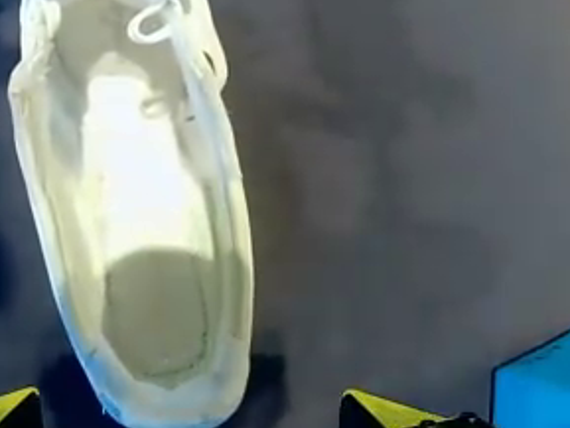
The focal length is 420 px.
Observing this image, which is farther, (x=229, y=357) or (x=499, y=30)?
(x=499, y=30)

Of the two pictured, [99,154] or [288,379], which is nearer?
[99,154]

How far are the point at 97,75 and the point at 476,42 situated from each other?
29.9 centimetres

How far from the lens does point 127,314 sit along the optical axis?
197 mm

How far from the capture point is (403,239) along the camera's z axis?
262 mm

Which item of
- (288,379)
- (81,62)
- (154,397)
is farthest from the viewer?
(288,379)

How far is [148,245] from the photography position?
20.0 centimetres

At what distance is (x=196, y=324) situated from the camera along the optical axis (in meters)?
0.21

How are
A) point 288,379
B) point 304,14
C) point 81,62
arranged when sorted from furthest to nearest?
point 304,14, point 288,379, point 81,62

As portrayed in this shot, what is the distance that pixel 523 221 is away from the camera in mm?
300

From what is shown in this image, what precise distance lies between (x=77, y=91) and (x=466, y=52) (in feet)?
0.96

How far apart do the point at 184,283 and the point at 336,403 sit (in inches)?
4.78

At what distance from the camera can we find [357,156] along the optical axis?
259 millimetres

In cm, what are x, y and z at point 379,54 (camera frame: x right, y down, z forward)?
(7.1, -11.2, 27.6)

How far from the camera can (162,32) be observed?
0.428 ft

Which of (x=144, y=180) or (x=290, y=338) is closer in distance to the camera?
(x=144, y=180)

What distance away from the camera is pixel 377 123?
0.27 meters

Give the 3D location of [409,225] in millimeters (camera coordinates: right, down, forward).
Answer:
(82, 7, 264)

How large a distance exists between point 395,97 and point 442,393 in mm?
205

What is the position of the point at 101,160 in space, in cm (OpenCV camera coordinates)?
(-9.1, -2.8, 19.3)

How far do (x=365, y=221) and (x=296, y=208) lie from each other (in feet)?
0.15

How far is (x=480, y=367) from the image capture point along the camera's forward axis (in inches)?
10.73

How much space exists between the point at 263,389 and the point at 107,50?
0.21 metres
